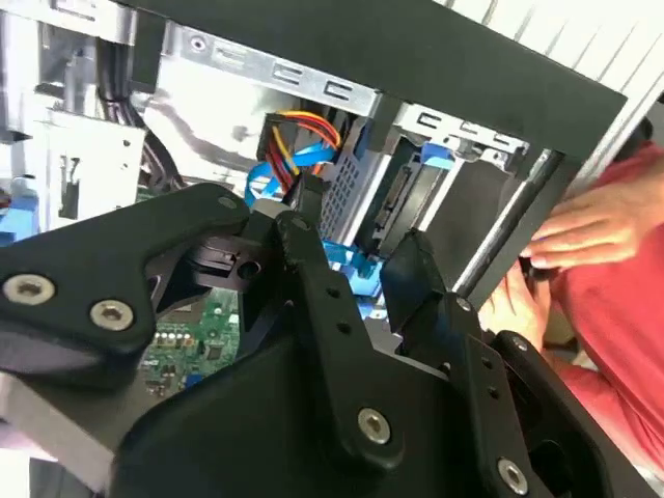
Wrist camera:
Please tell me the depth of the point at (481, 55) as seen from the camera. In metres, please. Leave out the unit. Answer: 0.172
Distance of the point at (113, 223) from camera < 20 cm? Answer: yes
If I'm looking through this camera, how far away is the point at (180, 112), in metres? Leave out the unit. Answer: 0.320
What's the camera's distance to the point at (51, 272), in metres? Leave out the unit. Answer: 0.064
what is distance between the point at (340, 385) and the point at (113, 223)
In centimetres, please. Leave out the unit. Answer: 5.4
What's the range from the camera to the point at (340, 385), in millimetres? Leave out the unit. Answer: 67
